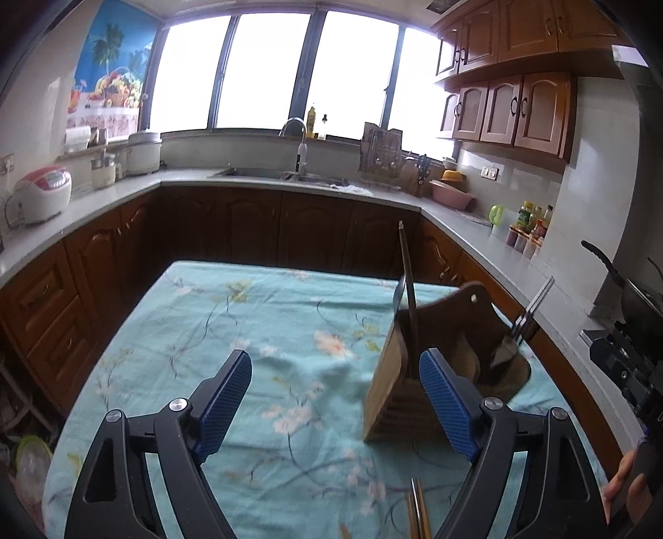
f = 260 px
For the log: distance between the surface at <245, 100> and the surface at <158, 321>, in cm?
Roughly 180.7 centimeters
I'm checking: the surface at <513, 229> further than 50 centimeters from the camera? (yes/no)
Yes
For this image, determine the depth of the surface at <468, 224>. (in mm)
Roughly 1231 millimeters
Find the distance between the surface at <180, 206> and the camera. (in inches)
Roughly 46.8 inches
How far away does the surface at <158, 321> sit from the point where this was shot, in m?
Roughly 0.352 meters
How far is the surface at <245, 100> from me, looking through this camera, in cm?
Roughly 144.6 centimeters
